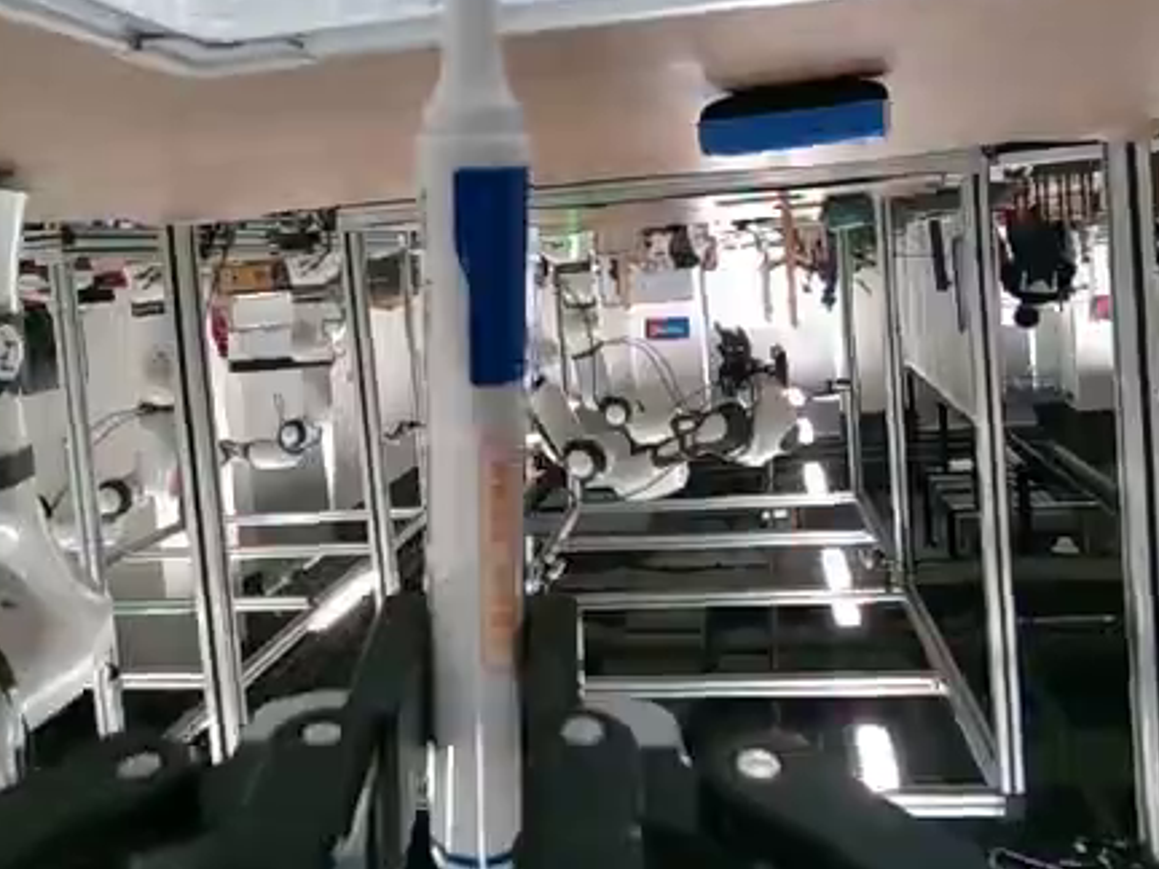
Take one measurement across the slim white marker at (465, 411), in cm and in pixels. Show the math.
Real size ~ 1.2 cm
Edges: (427, 411), (524, 411)
Size in the image = 524 - 427 = 97 px
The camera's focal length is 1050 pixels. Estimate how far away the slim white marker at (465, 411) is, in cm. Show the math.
Distance = focal length * real size / size in the image = 1050 * 1.2 / 97 = 13.0 cm
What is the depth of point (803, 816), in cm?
9.4
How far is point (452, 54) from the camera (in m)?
0.126
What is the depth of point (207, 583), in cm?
151.9
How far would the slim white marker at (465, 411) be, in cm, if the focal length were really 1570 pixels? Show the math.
Distance = focal length * real size / size in the image = 1570 * 1.2 / 97 = 19.4 cm
